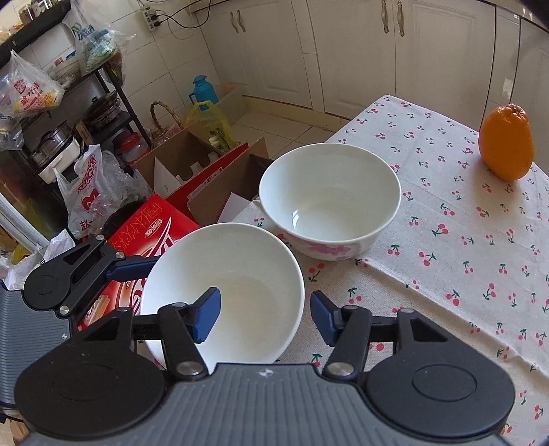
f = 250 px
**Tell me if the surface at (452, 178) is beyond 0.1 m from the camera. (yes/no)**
yes

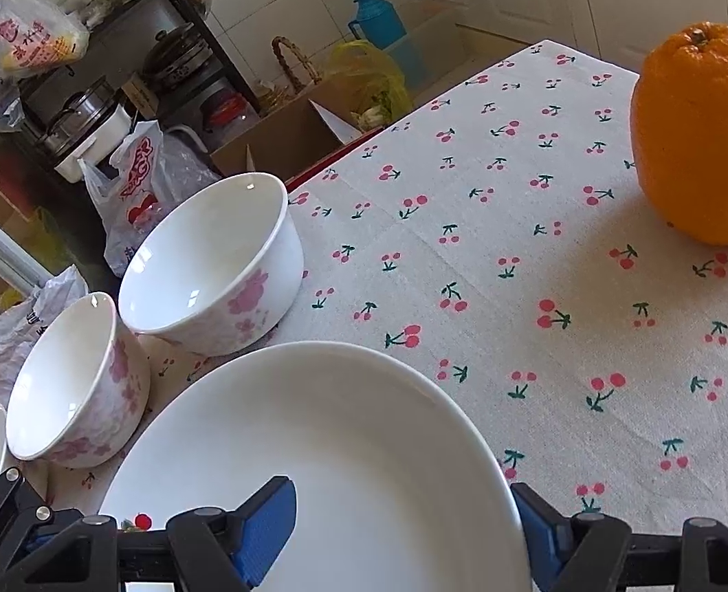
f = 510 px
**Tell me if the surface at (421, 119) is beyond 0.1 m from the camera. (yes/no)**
yes

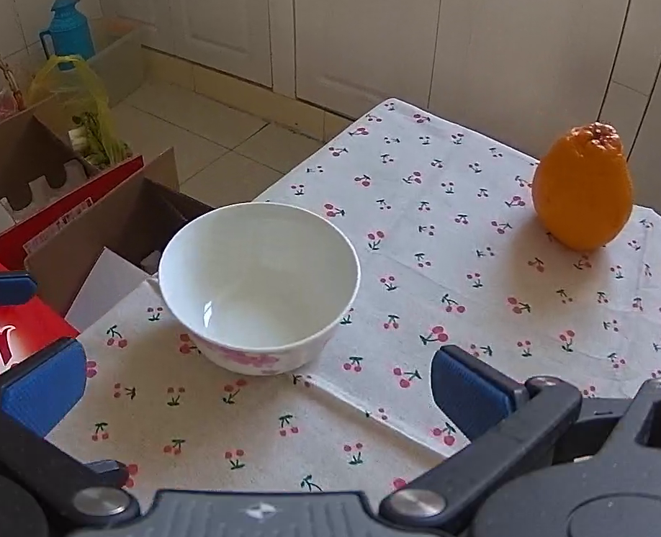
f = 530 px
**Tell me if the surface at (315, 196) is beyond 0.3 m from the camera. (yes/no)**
yes

